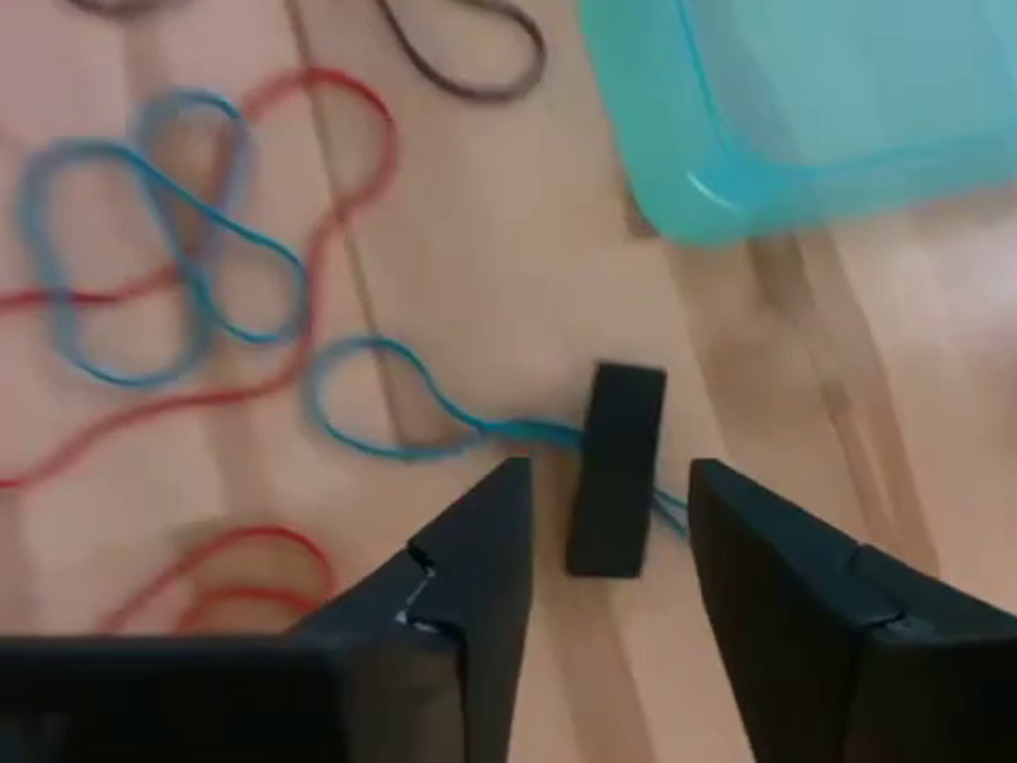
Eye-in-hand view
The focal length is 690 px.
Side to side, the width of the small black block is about 0.02 m.
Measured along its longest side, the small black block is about 0.06 m.
